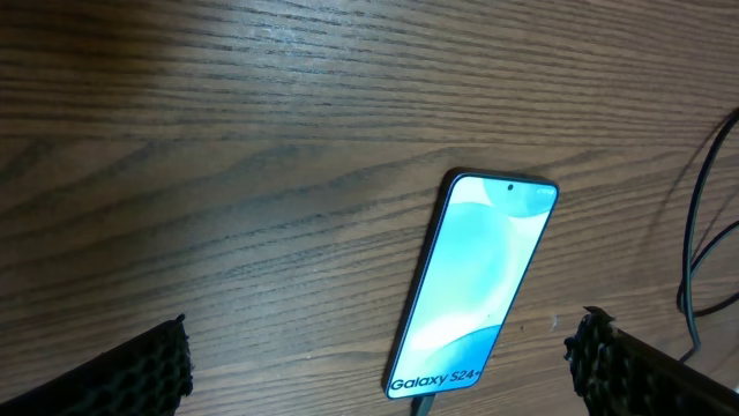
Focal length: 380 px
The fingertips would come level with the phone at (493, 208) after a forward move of 11 centimetres.
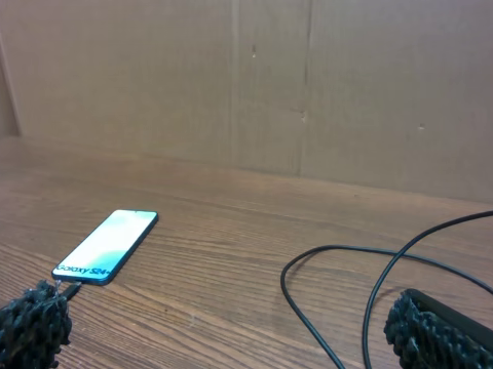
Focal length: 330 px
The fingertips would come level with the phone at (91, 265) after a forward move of 25 centimetres.
